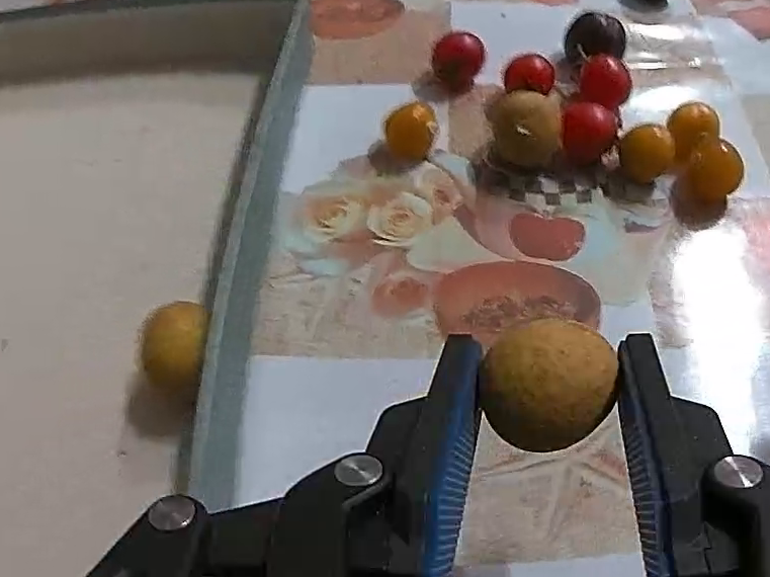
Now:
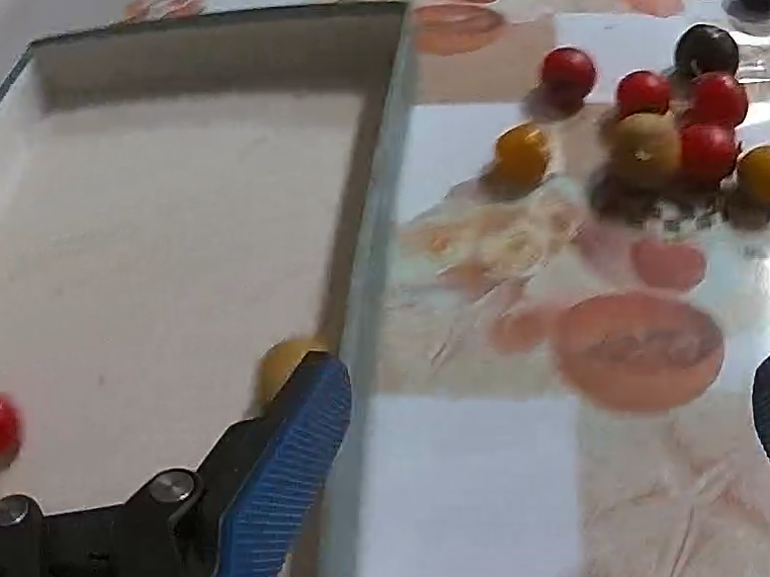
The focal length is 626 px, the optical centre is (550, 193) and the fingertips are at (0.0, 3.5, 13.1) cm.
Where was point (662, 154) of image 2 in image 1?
[542, 129]
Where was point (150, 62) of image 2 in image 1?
[61, 45]
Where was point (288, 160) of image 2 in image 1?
[186, 138]
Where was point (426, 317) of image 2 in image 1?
[310, 283]
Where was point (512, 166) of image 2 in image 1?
[399, 142]
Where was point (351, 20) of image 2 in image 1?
[247, 4]
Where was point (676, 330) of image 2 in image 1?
[553, 298]
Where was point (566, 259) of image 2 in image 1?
[447, 230]
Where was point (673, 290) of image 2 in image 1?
[551, 259]
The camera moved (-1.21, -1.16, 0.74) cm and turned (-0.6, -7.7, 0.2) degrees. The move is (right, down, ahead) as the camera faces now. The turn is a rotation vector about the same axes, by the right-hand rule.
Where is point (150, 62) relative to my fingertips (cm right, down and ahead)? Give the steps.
Same point in image 1: (61, 45)
Lens distortion: too large to triangulate
Depth by eye ≈ 24.3 cm
Right of the camera ≈ -18.6 cm
Down from the camera ≈ -6.1 cm
From the fingertips = (right, down, depth) − fingertips = (-18.6, -6.1, 24.3) − (0.0, 3.5, 13.1) = (-18.6, -9.6, 11.2) cm
Between the fingers? no
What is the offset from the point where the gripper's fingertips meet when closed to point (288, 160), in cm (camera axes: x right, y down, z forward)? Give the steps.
Same point in image 1: (186, 138)
Lens distortion: too large to triangulate
Depth by eye ≈ 22.2 cm
Right of the camera ≈ -9.9 cm
Down from the camera ≈ -1.3 cm
From the fingertips = (right, down, depth) − fingertips = (-9.9, -1.3, 22.2) − (0.0, 3.5, 13.1) = (-9.9, -4.8, 9.1) cm
Between the fingers? no
